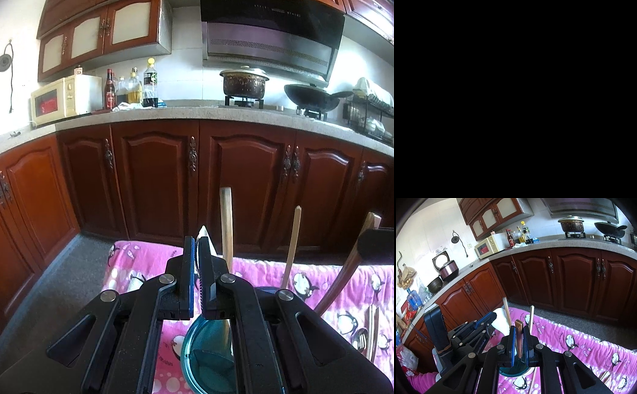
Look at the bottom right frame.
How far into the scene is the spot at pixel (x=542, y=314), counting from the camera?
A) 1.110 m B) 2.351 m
A) 1.110 m

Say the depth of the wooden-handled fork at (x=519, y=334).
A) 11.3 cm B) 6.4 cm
A) 11.3 cm

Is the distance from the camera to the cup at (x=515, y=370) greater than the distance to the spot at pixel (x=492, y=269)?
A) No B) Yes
A) No

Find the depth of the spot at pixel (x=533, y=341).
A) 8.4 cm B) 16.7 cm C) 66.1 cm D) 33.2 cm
A) 8.4 cm

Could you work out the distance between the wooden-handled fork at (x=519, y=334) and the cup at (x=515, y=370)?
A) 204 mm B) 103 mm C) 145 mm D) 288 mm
C) 145 mm

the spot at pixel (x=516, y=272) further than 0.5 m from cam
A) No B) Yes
B) Yes

